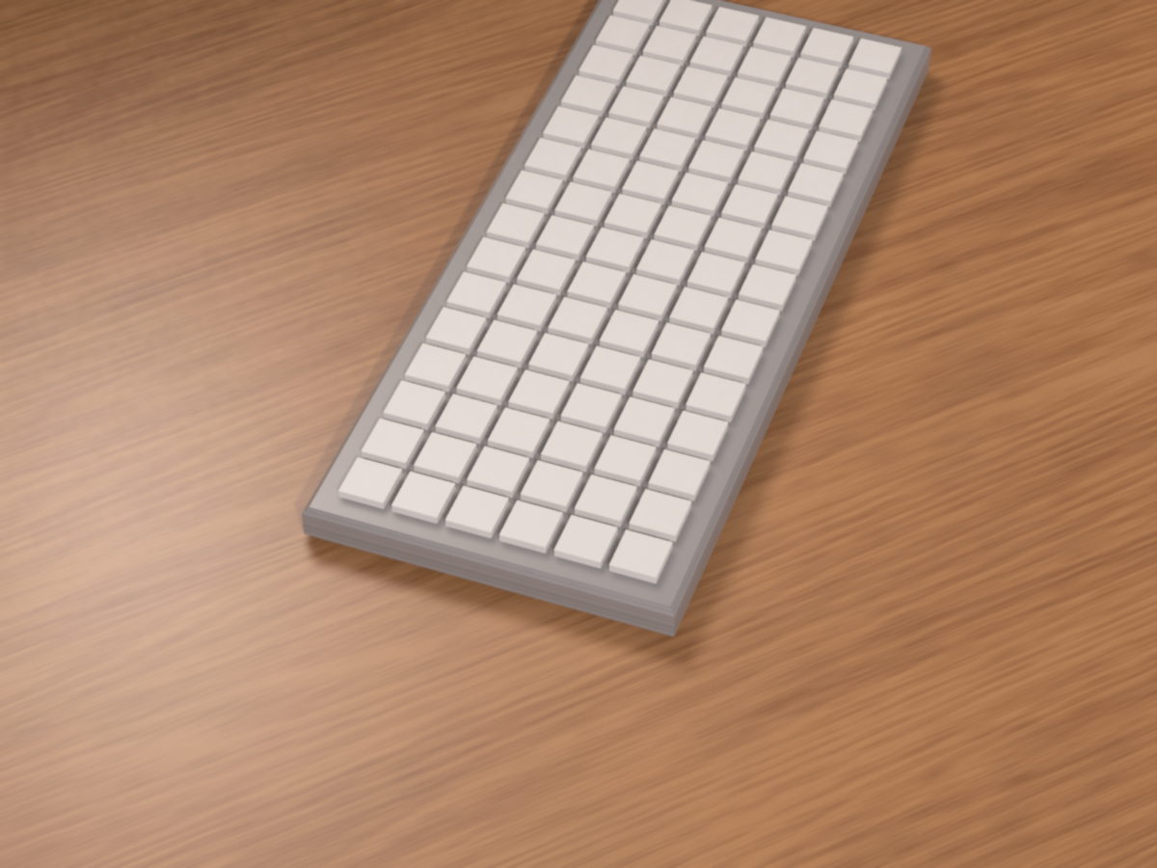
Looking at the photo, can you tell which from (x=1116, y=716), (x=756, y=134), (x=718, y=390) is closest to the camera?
(x=1116, y=716)

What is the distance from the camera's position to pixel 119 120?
114.6 cm

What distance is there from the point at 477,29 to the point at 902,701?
36.5 centimetres

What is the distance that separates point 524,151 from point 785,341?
13.6 centimetres

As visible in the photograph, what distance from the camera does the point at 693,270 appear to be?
41.79 inches

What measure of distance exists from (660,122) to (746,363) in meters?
0.129

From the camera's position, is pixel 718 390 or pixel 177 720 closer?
pixel 177 720

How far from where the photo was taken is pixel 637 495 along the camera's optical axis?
39.08 inches

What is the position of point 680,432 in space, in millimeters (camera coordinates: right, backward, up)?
(34, -1008, 0)

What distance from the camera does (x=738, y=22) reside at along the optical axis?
1.156m

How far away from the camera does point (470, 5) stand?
1.192 metres

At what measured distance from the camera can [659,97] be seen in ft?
3.694

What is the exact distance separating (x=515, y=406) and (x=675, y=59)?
19.0 centimetres

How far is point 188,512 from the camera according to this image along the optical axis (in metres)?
1.008

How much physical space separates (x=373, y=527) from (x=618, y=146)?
0.201 metres

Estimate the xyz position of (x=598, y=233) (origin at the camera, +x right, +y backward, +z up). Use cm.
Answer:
(0.7, -107.5, 7.2)

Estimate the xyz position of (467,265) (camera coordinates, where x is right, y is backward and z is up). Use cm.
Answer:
(-4.0, -106.9, 6.0)

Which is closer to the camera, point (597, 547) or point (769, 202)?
point (597, 547)

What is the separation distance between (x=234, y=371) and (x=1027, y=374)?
0.909 ft

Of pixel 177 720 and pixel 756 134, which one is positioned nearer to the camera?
pixel 177 720

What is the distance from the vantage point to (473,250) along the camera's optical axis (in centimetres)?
107.4

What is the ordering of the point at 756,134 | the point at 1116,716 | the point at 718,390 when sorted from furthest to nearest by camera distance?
the point at 756,134 → the point at 718,390 → the point at 1116,716

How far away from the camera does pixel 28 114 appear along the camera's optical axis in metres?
1.149
